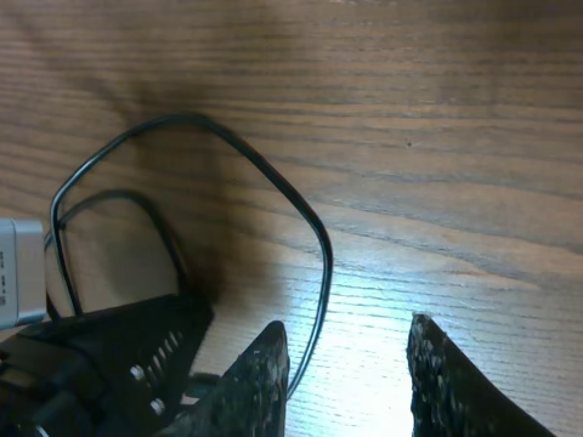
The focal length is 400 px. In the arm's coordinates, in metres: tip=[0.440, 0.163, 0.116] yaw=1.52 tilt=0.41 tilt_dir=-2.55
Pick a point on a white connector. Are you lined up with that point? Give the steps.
White connector: pixel (0, 242)
Spot straight below the gripper: (396, 258)
Offset right in the picture ≈ -0.137 m
Offset up in the picture ≈ 0.018 m
Picture right, in the arm's axes = (cos(yaw), sin(yaw)) = (cos(1.52), sin(1.52)) = (0.051, 0.999)
Picture up, in the arm's axes = (-sin(yaw), cos(yaw)) = (-0.999, 0.051)
Move = offset right × picture right + offset up × picture up = -0.137 × (0.051, 0.999) + 0.018 × (-0.999, 0.051) = (-0.025, -0.136) m
New position = tip + move = (0.440, 0.163) + (-0.025, -0.136) = (0.415, 0.027) m
Distance to move = √((-0.025)² + (-0.136)²) = 0.138 m
Lined up (within 0.02 m)? 0.138 ≥ 0.02, so no
